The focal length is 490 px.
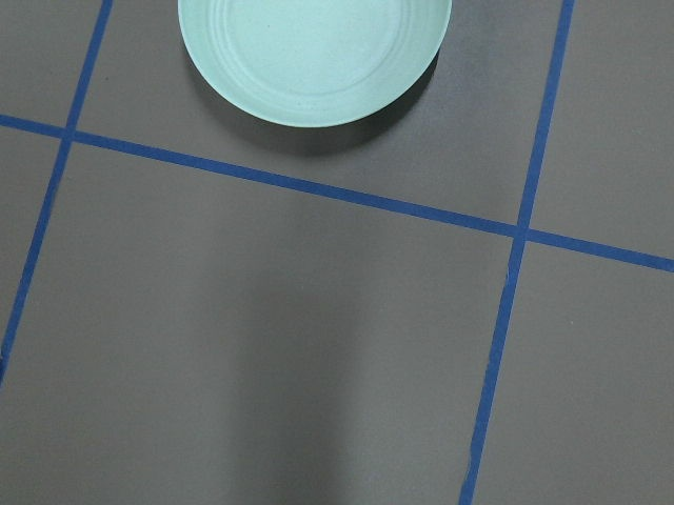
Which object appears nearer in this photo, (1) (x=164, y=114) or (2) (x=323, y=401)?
(2) (x=323, y=401)

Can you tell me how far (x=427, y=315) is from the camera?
1.335 ft

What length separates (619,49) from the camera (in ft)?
1.38

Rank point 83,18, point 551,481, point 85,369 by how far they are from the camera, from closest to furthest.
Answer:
point 551,481, point 85,369, point 83,18

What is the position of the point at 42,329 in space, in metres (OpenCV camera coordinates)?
(-0.253, 0.067, 0.421)

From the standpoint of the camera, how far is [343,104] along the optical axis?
41.4cm

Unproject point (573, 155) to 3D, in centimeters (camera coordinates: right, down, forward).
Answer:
(20.1, -8.2, 41.2)

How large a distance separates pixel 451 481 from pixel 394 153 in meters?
0.28

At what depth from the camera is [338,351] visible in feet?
1.34

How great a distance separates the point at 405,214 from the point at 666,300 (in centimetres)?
22.3

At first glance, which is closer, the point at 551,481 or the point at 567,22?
the point at 551,481

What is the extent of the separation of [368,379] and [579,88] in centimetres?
30.6

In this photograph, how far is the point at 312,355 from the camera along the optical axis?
1.341 ft

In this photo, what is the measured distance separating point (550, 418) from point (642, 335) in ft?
0.33

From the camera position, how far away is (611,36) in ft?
1.38

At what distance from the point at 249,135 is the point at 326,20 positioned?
0.12 meters

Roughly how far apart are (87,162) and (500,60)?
375 millimetres

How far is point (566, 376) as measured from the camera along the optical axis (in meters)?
0.40

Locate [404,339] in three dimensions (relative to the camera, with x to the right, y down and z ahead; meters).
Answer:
(0.058, 0.073, 0.406)

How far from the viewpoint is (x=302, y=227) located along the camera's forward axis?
0.42 meters

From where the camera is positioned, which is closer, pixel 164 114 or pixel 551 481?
pixel 551 481

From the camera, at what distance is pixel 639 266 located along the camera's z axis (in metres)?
0.40

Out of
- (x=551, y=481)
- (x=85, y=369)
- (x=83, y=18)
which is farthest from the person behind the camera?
(x=83, y=18)
